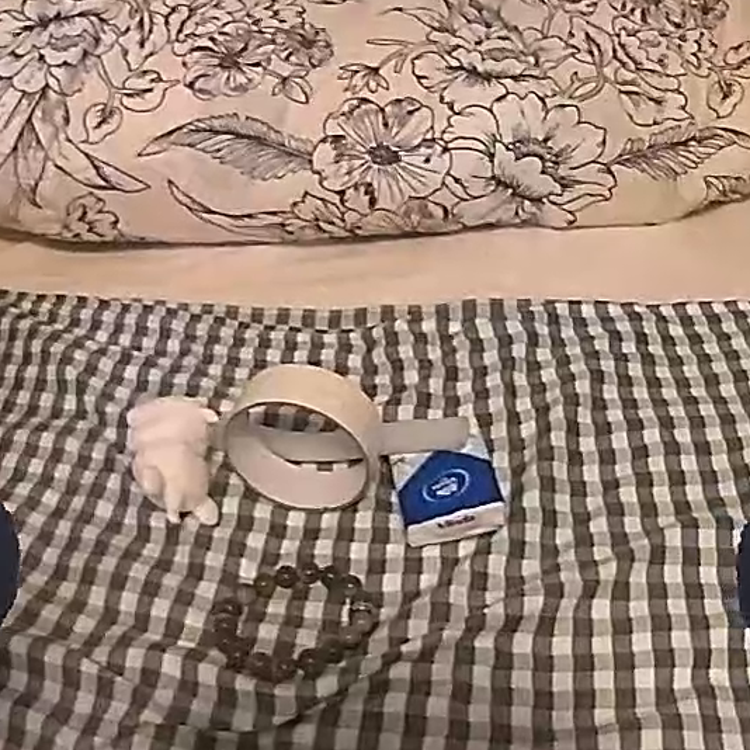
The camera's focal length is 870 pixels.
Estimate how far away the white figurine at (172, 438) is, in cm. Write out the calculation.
True size ≈ 6.7 cm
Edge pixels: (172, 396), (172, 517)
Apparent size = 517 − 396 = 121 px
Depth = focal length × true size / apparent size = 870 × 6.7 / 121 = 48.2 cm
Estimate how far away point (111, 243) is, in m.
0.705
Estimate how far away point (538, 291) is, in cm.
62.3
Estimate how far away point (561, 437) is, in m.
0.479
